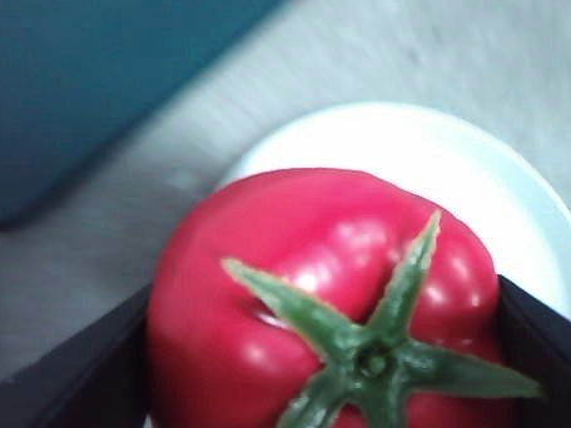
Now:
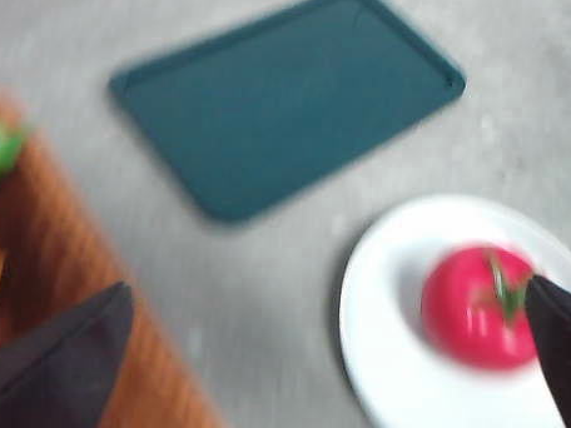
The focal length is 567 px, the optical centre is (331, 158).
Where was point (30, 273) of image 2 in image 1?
out of view
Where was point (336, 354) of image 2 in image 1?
hidden
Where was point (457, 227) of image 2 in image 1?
[358, 145]
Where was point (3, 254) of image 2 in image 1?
out of view
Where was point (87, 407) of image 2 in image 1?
on the gripper
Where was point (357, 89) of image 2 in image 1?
out of view
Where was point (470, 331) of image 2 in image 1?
hidden
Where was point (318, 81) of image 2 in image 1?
out of view
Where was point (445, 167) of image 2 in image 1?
[333, 60]
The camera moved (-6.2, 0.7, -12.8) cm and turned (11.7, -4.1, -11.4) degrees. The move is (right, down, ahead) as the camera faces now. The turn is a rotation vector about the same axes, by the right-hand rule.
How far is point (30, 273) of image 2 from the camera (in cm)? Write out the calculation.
Same point in image 1: out of view, so can't triangulate
Depth ≈ 33.4 cm
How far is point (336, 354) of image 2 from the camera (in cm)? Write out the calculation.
Same point in image 1: hidden, so can't triangulate
Depth ≈ 35.5 cm
